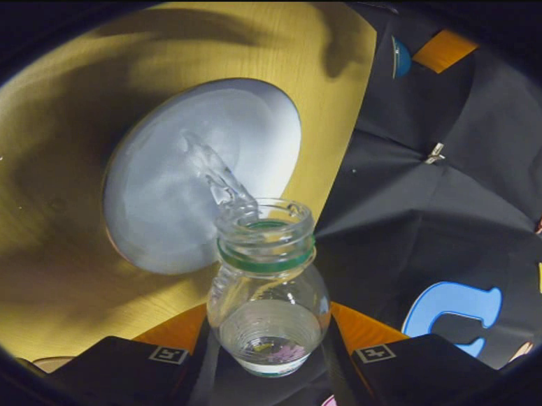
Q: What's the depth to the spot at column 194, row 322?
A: It's roughly 9.9 centimeters from the lens.
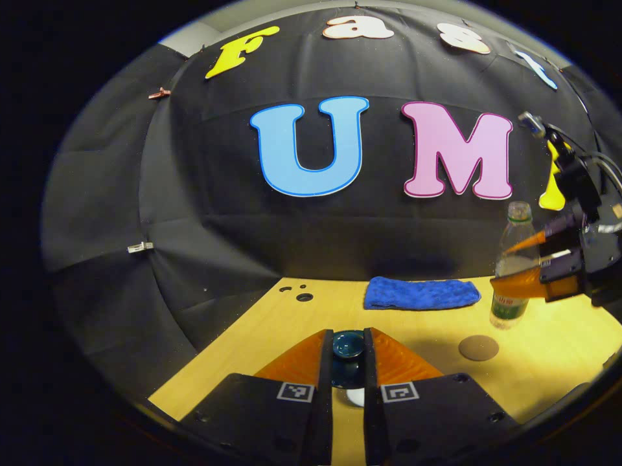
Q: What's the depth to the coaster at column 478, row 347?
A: It's roughly 25.4 centimeters from the lens.
